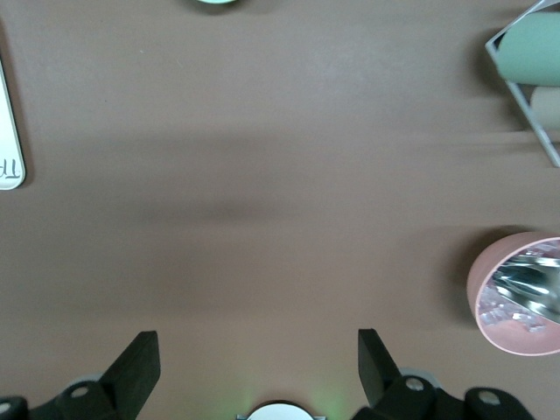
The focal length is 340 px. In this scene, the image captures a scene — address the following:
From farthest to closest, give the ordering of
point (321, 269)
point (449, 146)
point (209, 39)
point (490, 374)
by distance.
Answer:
1. point (490, 374)
2. point (321, 269)
3. point (449, 146)
4. point (209, 39)

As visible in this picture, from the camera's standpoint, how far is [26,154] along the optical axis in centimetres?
52.7

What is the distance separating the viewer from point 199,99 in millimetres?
495

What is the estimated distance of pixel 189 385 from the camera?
2.190 ft

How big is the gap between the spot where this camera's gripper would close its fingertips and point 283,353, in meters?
0.515

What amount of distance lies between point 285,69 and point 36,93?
0.371m

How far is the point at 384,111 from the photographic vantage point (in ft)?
1.619

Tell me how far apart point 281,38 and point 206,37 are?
10.4cm

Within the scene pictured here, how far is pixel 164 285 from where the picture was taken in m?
0.596

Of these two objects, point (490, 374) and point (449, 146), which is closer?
point (449, 146)

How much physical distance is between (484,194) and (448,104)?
155 millimetres

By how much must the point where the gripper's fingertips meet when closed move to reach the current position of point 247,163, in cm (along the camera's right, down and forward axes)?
(-4.3, -13.4, 35.9)

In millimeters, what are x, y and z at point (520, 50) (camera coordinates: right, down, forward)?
(281, -190, 396)

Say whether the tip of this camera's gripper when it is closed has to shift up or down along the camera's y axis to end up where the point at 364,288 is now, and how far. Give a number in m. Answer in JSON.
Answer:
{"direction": "down", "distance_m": 0.074}

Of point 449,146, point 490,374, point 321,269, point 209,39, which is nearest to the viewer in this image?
point 209,39

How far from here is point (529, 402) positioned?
658 mm

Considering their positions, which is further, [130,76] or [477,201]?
[477,201]

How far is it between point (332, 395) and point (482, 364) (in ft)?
0.950

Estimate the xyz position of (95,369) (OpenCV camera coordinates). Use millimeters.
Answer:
(-367, 312, 660)

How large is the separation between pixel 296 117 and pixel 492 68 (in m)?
0.283

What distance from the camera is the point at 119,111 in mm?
504

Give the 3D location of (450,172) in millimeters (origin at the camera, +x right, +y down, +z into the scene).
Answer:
(259, -59, 519)

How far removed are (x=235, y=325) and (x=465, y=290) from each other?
412 millimetres

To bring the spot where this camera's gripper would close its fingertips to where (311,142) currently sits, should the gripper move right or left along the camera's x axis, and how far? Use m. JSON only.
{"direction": "right", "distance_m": 0.056}

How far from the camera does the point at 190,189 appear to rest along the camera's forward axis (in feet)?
1.768

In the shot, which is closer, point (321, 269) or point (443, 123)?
point (443, 123)

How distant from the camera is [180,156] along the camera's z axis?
0.522 metres
